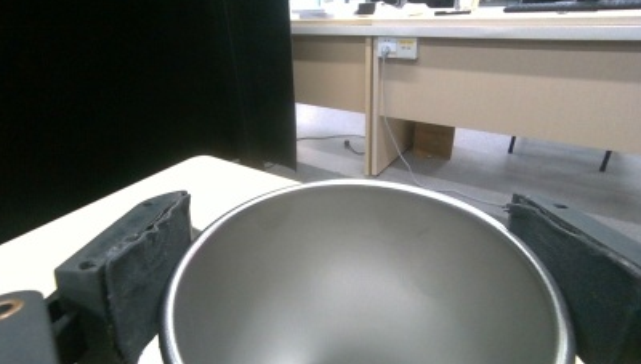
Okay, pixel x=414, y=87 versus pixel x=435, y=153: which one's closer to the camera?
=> pixel x=414, y=87
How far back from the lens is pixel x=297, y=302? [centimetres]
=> 11.1
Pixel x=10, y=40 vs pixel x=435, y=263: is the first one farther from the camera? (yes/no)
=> yes
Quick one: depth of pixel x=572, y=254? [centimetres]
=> 7.3
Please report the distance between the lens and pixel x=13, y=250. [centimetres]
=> 36.9
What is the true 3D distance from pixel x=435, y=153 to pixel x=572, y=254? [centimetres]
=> 196.5
